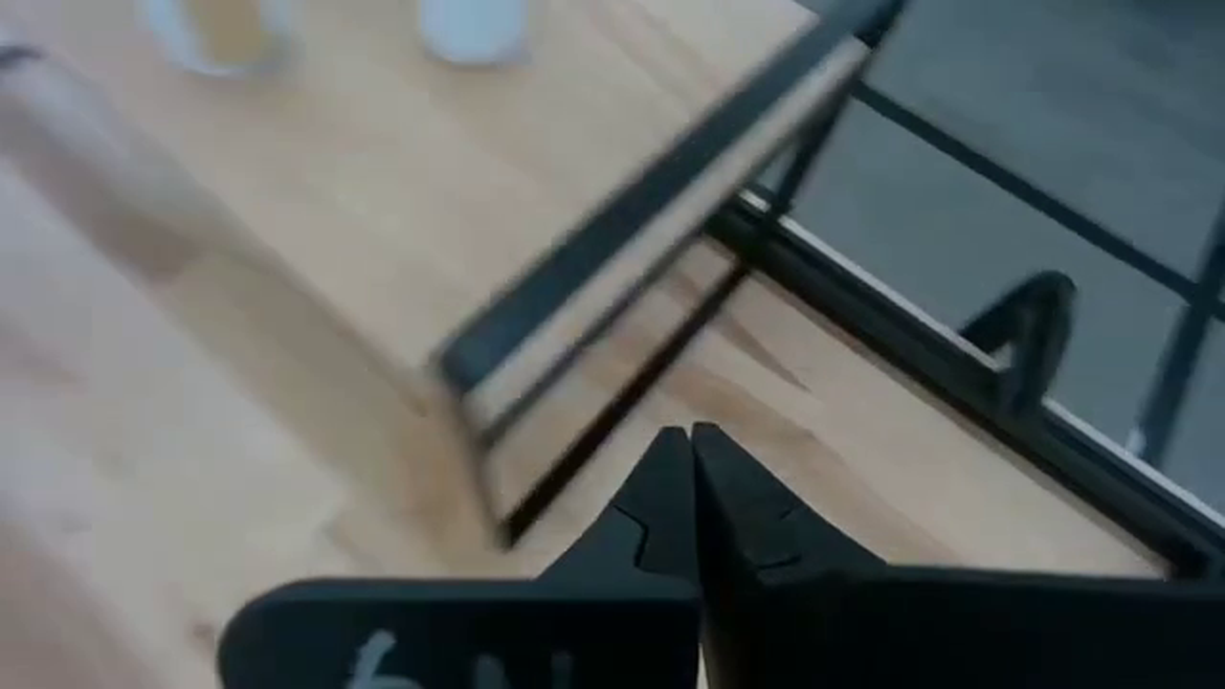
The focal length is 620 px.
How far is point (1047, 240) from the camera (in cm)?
153.3
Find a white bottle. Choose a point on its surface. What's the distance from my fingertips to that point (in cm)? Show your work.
Where the fingertips would meet: at (686, 454), depth ≈ 10.9 cm
White bottle: at (473, 29), depth ≈ 18.0 cm
Forward = object depth − fingertip depth = 18.0 − 10.9 = 7.1 cm
Right of the fingertips ≈ -5.5 cm
Down from the fingertips ≈ -11.2 cm
Total distance = √(forward² + right² + down²) = √(7.1² + (-5.5)² + (-11.2)²) = 14.4 cm
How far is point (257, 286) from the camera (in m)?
0.307
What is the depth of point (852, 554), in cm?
6.2
